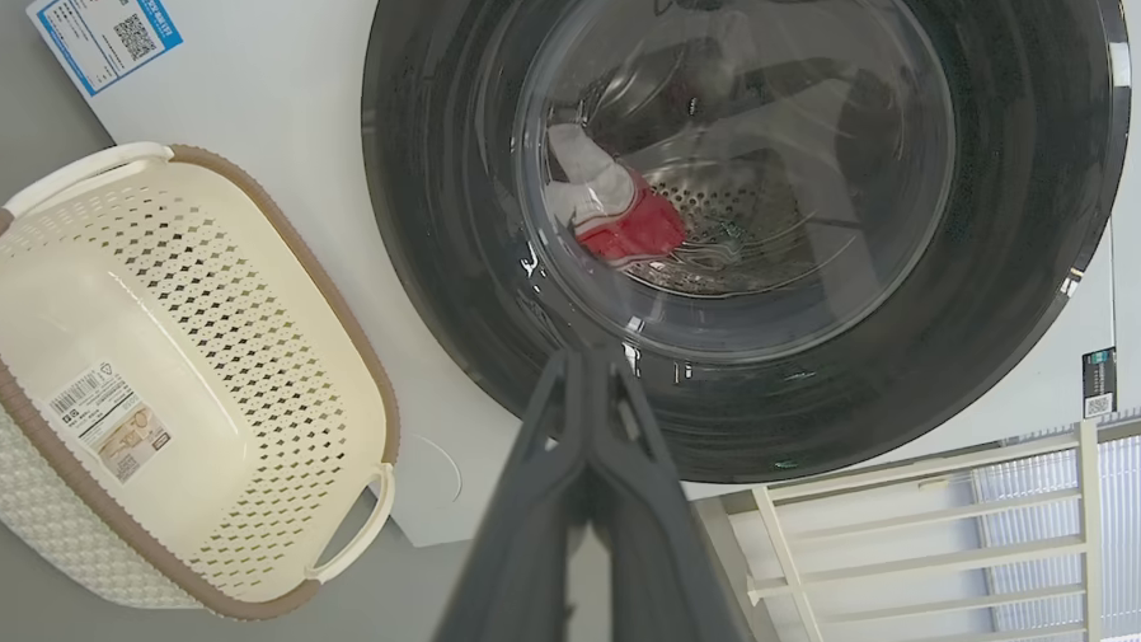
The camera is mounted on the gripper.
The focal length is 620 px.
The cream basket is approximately 281 mm in width.
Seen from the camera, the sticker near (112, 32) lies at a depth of 417 mm.
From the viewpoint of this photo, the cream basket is 455 mm away.
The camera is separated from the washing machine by 418 mm.
